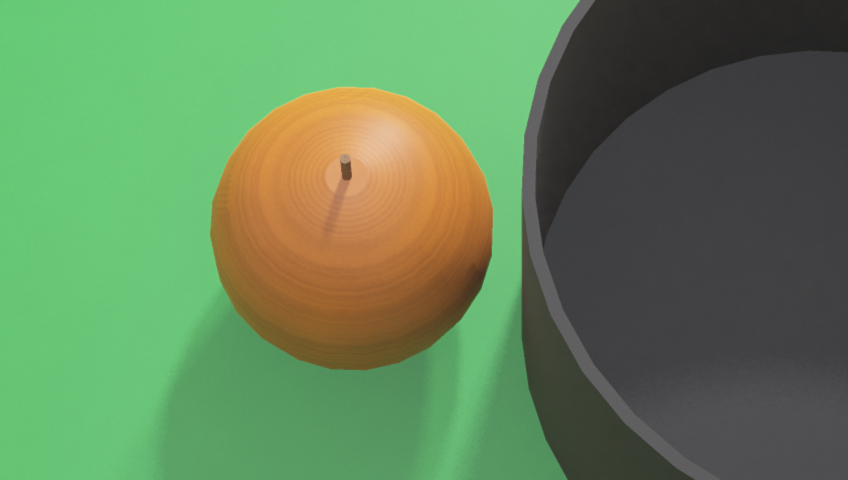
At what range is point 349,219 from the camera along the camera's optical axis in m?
0.561

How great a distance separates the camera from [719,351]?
0.611 metres

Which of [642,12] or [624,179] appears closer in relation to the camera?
[642,12]

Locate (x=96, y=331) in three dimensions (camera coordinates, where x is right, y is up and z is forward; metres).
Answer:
(-0.086, -0.024, 0.620)

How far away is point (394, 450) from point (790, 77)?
0.492ft

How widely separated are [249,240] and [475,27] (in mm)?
117

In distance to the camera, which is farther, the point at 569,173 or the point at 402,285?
the point at 569,173

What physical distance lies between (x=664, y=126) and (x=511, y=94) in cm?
4.3

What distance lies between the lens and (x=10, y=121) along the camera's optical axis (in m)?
0.643

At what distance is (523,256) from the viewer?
0.555m

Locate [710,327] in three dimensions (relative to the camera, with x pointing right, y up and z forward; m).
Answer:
(0.075, -0.023, 0.614)

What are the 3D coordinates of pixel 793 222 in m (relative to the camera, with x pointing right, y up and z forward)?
(0.098, 0.005, 0.625)

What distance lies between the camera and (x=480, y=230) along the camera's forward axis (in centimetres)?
57.9

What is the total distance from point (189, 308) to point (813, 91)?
17.9 centimetres

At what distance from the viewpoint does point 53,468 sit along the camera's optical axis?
1.987 feet

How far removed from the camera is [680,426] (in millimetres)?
604

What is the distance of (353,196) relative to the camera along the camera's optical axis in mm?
562

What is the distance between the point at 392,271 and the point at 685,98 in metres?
0.119

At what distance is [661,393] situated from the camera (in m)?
0.607

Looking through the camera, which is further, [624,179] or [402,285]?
[624,179]

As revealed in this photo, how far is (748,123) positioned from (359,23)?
0.111 metres
